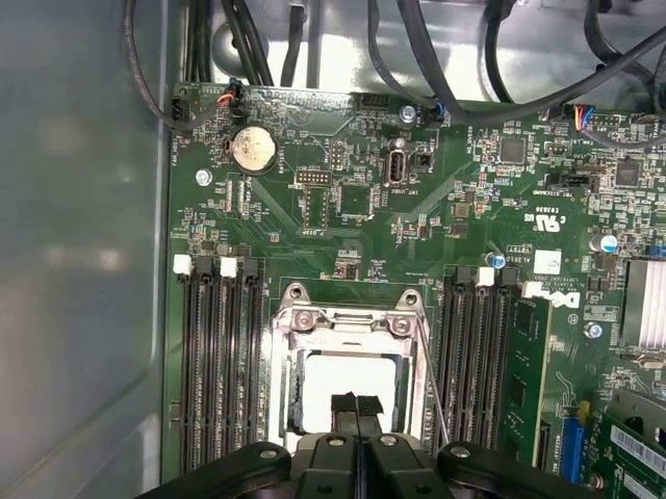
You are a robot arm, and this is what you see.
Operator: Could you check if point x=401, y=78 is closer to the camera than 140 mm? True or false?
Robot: False
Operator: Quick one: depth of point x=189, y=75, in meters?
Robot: ~0.205 m
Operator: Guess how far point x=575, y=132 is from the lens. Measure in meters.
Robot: ~0.200 m
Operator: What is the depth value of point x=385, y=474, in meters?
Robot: ~0.094 m
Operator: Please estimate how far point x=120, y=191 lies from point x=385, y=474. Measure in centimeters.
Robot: ~13.5 cm
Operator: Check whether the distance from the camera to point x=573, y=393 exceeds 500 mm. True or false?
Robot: False
